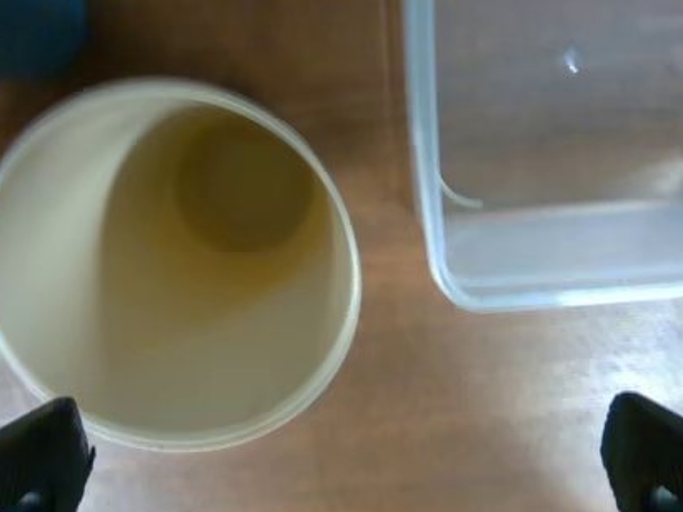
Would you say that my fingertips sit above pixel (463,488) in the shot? Yes.
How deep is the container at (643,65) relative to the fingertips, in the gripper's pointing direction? The container at (643,65) is 22.8cm ahead.
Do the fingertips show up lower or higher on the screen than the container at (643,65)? In the picture, the fingertips appear lower than the container at (643,65).
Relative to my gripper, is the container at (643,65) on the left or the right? My answer: right.
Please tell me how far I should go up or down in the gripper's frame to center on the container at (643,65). About 2.6cm up.
